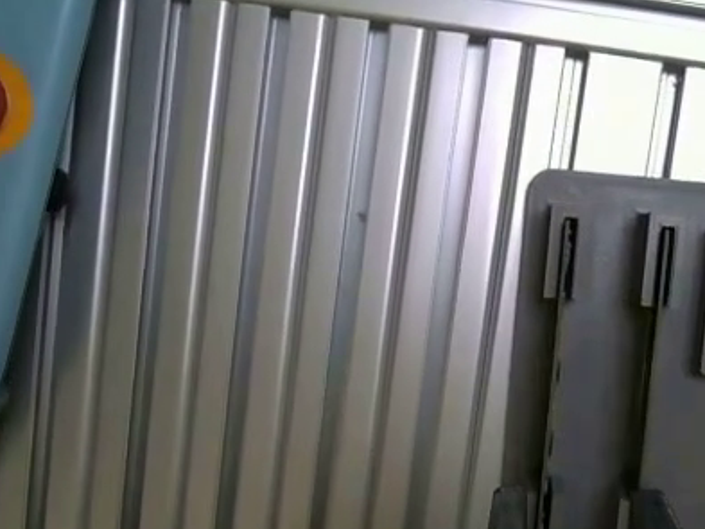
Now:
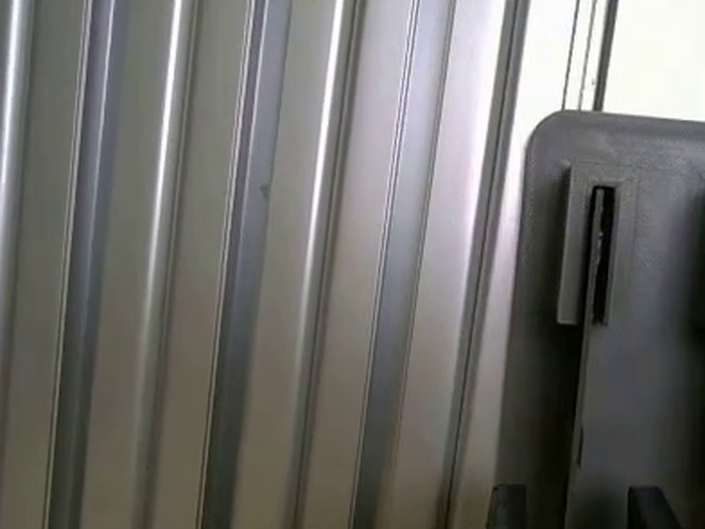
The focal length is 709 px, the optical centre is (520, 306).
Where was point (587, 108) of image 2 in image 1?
[564, 166]
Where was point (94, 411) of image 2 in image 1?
[255, 356]
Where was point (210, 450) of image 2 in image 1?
[327, 381]
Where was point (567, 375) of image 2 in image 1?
[552, 332]
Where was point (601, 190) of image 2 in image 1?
[569, 220]
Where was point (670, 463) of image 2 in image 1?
[615, 386]
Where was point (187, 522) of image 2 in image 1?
[313, 426]
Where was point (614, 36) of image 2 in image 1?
[580, 123]
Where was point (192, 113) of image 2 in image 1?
[319, 170]
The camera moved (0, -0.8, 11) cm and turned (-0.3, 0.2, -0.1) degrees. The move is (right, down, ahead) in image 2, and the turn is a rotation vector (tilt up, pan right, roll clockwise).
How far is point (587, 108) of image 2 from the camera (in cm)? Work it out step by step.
Same point in image 1: (564, 166)
Lens distortion: small
Corrected for the turn = (564, 166) rotated by (0.3, -0.2, 0.1) degrees = (562, 162)
Parallax in y = 162 - 108 = 54 px
Pixels from centre = 162 - 306 = -144 px
Depth = (focal length * move down - pixels from centre * move ahead) / parallax = (709 * (-0.8) - (-144) * 11) / 54 = (-567.2 - (-1584)) / 54 = 1016.8 / 54 = 18.8 cm
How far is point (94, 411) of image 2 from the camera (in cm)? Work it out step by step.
Same point in image 1: (255, 356)
Lens distortion: small
Corrected for the turn = (255, 356) rotated by (0.3, -0.2, 0.1) degrees = (252, 352)
Parallax in x = 252 - 94 = 158 px
Pixels from centre = 252 - 520 = -268 px
Depth = (focal length * move right - pixels from centre * move ahead) / parallax = (709 * 0 - (-268) * 11) / 158 = (0 - (-2948)) / 158 = 2948 / 158 = 18.7 cm
